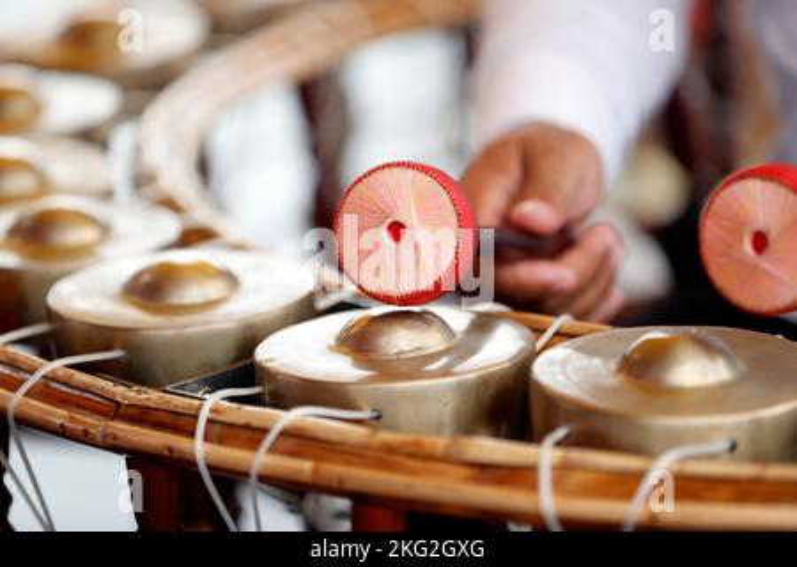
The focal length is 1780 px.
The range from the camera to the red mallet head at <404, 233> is 34.9 inches.
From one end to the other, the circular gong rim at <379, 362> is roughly 5.4 inches.
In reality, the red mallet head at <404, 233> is 2.8 inches wide.
